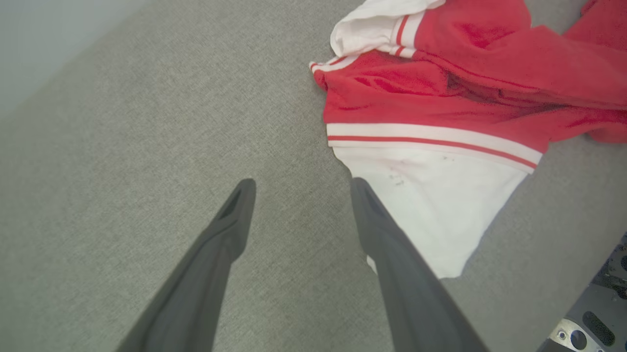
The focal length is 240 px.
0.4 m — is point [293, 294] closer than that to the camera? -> yes
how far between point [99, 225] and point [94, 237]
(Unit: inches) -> 0.4 in
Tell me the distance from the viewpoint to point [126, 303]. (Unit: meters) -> 0.172 m
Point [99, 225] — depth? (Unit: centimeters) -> 18.9 cm
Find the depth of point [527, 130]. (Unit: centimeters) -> 16.8 cm
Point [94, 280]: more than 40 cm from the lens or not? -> no
